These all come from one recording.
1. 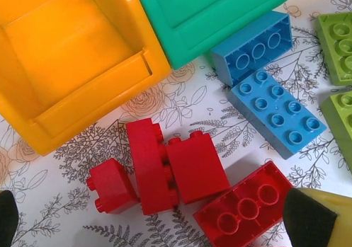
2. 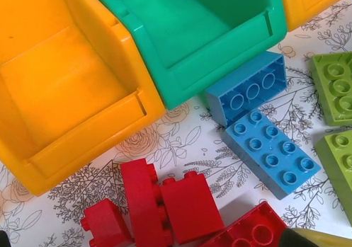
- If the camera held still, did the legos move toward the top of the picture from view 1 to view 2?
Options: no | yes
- no
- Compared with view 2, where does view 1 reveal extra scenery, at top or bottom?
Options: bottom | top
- bottom
